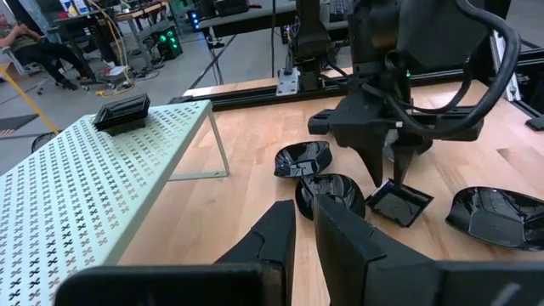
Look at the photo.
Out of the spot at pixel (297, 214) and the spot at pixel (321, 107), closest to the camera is the spot at pixel (297, 214).
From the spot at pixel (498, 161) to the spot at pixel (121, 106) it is 52.8 cm.
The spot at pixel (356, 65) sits 28.8 cm from the camera.
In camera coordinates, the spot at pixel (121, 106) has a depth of 36.7 cm.
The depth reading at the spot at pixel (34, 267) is 19.7 cm.
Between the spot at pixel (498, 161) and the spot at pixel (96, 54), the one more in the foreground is the spot at pixel (498, 161).
